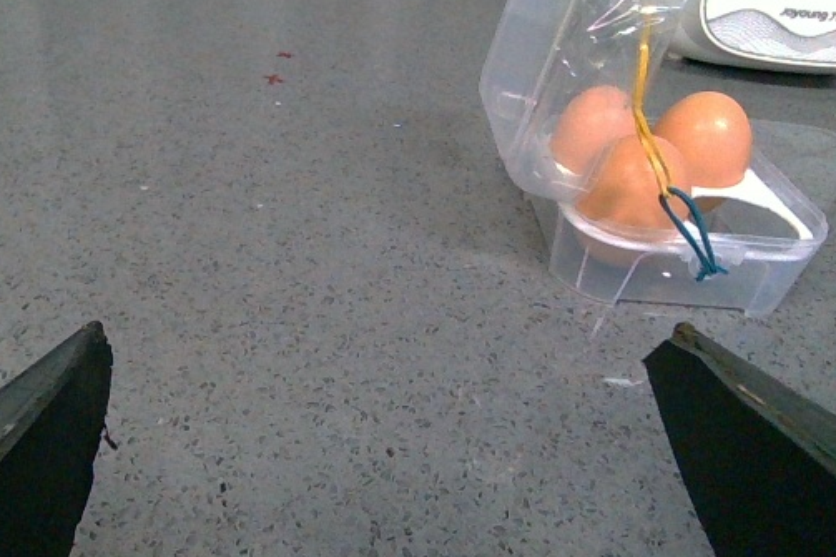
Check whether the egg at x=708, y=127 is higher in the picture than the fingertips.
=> Yes.
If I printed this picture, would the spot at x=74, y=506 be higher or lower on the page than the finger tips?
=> The spot at x=74, y=506 is lower in the picture.
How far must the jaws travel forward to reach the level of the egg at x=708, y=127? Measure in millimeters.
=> Around 185 mm to go.
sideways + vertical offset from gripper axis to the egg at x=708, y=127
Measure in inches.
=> To center the egg at x=708, y=127 on the tool axis, the gripper moves 6.2 in right and 1.7 in down.
